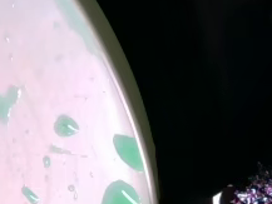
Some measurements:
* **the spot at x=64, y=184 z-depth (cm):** 11
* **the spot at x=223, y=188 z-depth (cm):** 10
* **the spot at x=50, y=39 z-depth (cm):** 10
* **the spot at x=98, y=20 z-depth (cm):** 9
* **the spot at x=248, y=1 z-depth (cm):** 8
